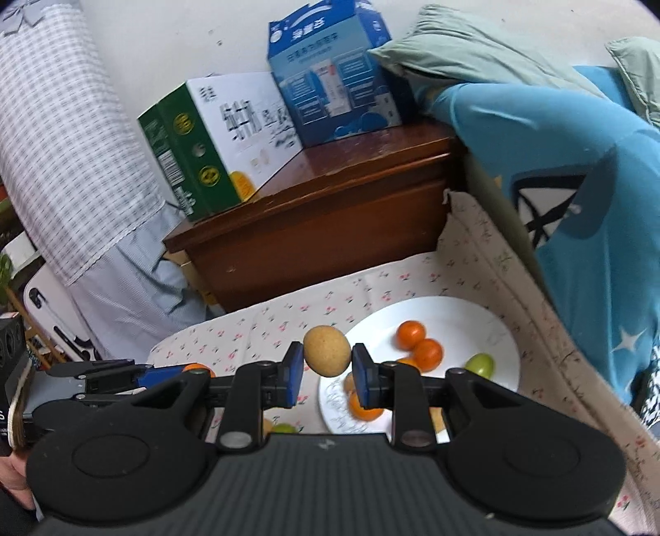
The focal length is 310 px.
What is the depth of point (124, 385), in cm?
21.1
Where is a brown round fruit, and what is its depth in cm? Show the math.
Pixel: (411, 332)
Edge pixels: (397, 345), (421, 323)
Span in pixels = √((421 - 397)² + (345 - 323)²) = 33 px
Physical span ≈ 3.4 cm
Depth = focal length × physical span / span in pixels = 310 × 3.4 / 33 = 31.9 cm
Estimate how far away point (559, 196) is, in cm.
15.2
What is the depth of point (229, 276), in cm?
52.0
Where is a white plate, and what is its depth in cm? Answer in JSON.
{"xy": [466, 328], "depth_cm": 30.8}
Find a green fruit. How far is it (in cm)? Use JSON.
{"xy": [482, 363], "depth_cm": 24.5}
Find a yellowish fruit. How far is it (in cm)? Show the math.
Pixel: (326, 349)
Edge pixels: (327, 325), (327, 377)
Span in pixels = 377 - 325 = 52 px
Physical span ≈ 2.5 cm
Depth = focal length × physical span / span in pixels = 310 × 2.5 / 52 = 14.9 cm
